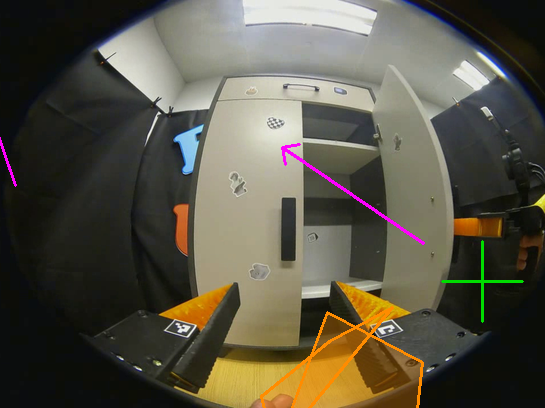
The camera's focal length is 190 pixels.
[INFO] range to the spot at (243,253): 15 inches
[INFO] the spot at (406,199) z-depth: 13 inches
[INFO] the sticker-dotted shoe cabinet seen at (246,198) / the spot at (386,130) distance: 16 inches
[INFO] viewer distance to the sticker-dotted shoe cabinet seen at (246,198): 15 inches
